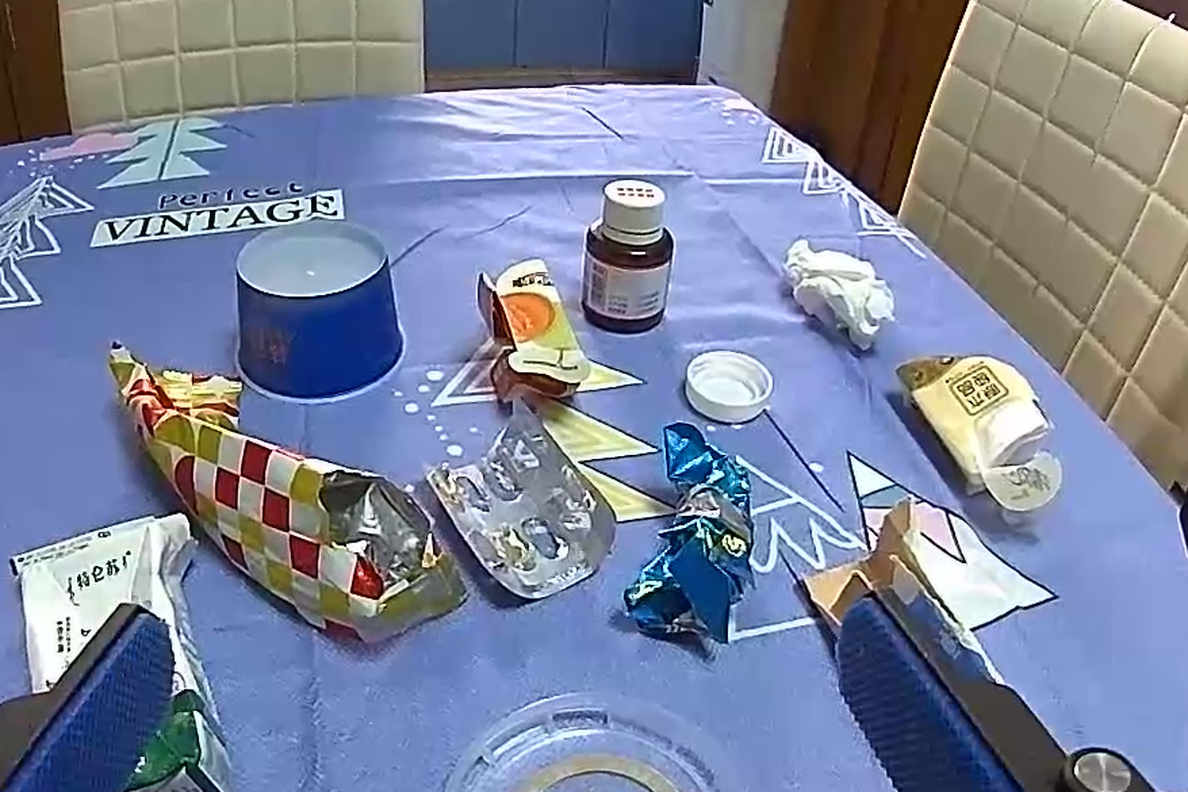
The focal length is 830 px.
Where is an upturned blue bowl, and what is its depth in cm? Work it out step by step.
Location: (314, 314)
Endpoints: (237, 310), (397, 310)
Apparent size = 397 - 237 = 160 px
Physical size ~ 7.3 cm
Depth = focal length * physical size / apparent size = 830 * 7.3 / 160 = 37.9 cm
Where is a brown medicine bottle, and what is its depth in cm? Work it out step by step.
Location: (625, 274)
Endpoints: (622, 332), (636, 178)
Apparent size = sqrt((636 - 622)**2 + (332 - 178)**2) = 155 px
Physical size ~ 7.7 cm
Depth = focal length * physical size / apparent size = 830 * 7.7 / 155 = 41.2 cm
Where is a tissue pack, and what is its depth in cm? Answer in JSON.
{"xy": [977, 417], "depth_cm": 33.4}
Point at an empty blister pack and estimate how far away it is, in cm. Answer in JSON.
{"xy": [522, 512], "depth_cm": 32.3}
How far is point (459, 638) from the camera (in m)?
0.275
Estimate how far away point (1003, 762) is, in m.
0.067
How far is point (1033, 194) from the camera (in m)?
0.596
